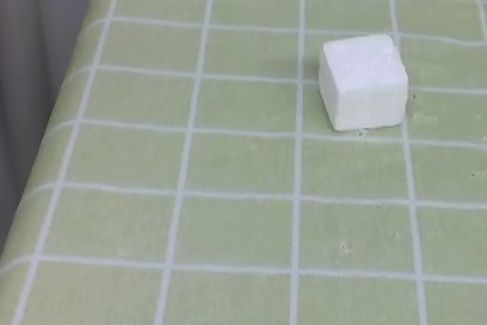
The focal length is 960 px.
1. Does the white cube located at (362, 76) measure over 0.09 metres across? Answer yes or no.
No.
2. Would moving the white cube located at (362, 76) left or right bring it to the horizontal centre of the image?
Left.
